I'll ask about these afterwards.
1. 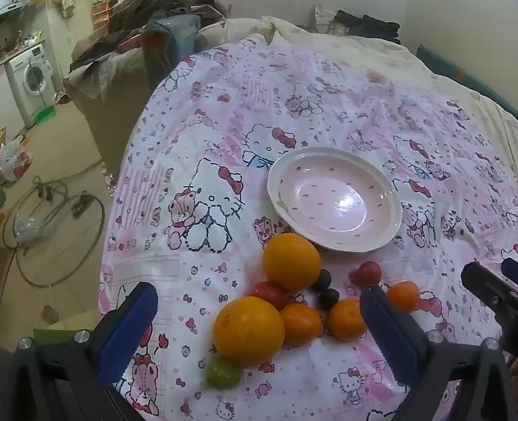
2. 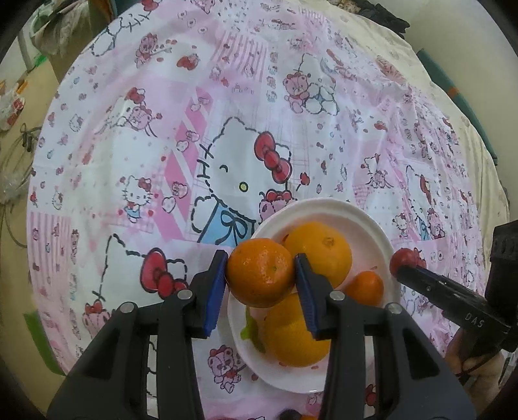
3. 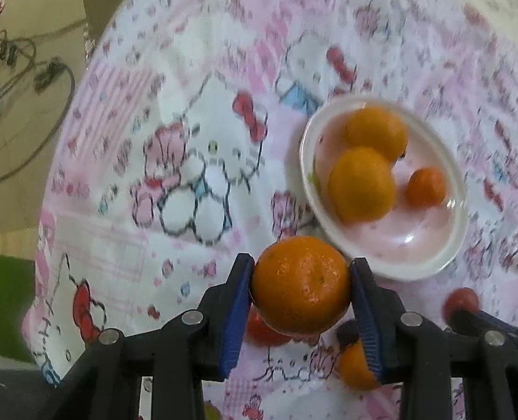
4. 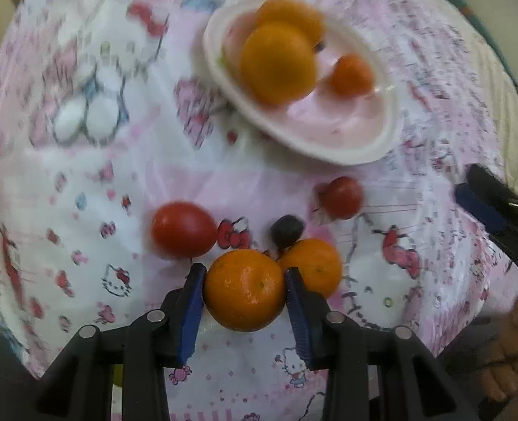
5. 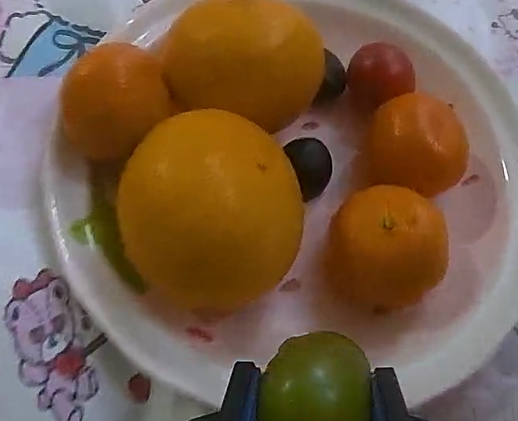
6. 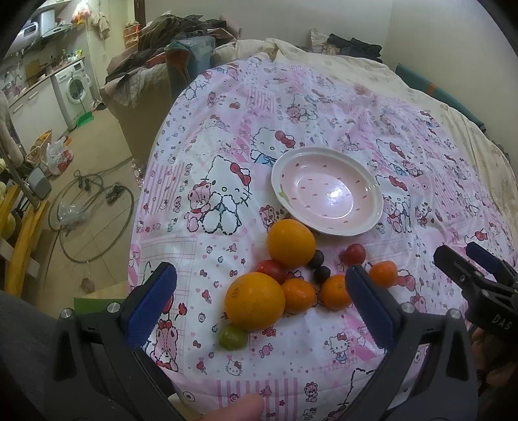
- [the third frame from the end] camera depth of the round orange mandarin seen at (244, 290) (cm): 9.8
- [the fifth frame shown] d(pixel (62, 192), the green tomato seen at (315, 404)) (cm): 11.2
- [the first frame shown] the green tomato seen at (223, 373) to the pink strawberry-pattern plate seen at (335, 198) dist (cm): 27.5
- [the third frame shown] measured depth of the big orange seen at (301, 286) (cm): 9.9
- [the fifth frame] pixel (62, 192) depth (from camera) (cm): 16.0
